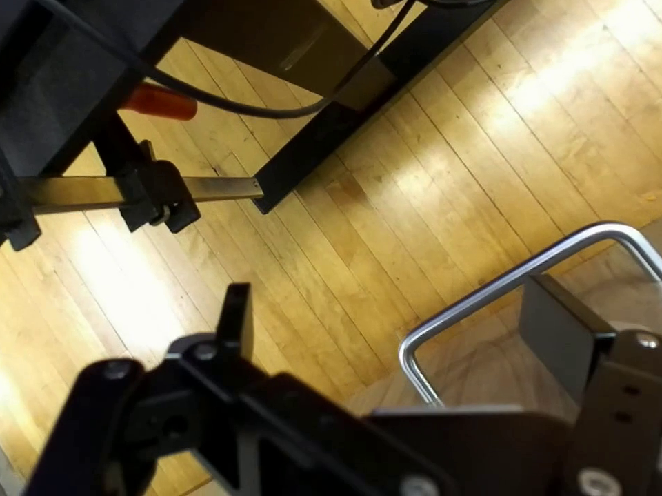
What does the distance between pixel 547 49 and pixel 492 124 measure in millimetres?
137

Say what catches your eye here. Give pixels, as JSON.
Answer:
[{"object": "metal drawer handle", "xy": [496, 286]}]

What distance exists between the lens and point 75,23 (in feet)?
0.654

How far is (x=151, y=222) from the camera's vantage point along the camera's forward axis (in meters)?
0.276

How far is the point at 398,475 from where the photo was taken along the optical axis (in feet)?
0.238

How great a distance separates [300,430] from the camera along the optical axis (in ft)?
0.276

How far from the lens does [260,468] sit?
3.92 inches

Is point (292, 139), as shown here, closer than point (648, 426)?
No

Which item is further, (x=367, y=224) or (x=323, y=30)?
(x=367, y=224)

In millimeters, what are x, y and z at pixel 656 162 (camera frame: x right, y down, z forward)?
(496, -131, 818)

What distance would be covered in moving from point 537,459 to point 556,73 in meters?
0.874

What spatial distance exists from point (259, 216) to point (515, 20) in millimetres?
569

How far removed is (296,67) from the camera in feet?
1.673

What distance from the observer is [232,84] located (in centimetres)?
104.9

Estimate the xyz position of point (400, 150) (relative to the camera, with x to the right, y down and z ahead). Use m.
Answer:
(0.124, -0.176, 0.924)

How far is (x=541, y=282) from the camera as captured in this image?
0.155 metres

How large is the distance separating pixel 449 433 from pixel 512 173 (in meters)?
0.845

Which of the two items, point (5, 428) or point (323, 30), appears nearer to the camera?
point (323, 30)
